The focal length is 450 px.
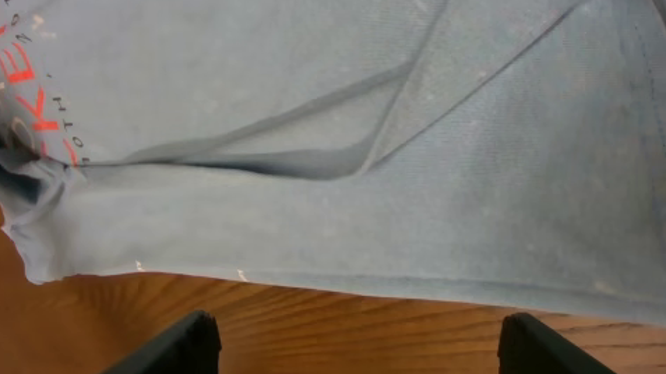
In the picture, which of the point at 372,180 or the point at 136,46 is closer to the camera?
the point at 372,180

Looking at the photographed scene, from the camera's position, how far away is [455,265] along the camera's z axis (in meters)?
0.22

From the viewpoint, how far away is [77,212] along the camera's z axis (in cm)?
45.4

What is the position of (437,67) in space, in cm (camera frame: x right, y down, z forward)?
(4.3, -4.9, 18.1)

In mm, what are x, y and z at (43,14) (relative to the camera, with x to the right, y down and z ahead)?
(-213, -127, 338)

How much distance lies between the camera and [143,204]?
373 millimetres

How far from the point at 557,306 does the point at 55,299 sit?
65.7 cm

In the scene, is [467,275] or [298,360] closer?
[467,275]

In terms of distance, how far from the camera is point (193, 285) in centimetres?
38.7

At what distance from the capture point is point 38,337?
786 millimetres

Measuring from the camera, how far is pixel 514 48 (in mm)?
160

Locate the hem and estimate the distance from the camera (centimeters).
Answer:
(474, 286), 21.8 centimeters

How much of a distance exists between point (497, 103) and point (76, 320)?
2.103 feet

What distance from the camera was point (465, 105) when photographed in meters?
0.18

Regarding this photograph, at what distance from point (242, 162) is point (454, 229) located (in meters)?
0.14

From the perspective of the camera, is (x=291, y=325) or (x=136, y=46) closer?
(x=136, y=46)

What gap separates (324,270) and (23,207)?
0.41 metres

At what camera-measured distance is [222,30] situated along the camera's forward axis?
241mm
